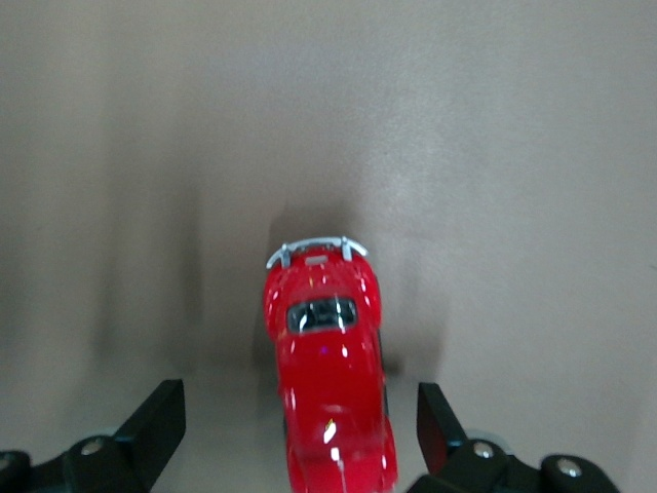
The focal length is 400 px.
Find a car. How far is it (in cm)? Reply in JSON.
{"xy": [320, 298], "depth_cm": 12.9}
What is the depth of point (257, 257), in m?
0.16
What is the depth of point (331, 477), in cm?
12.6
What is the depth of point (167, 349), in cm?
16.5
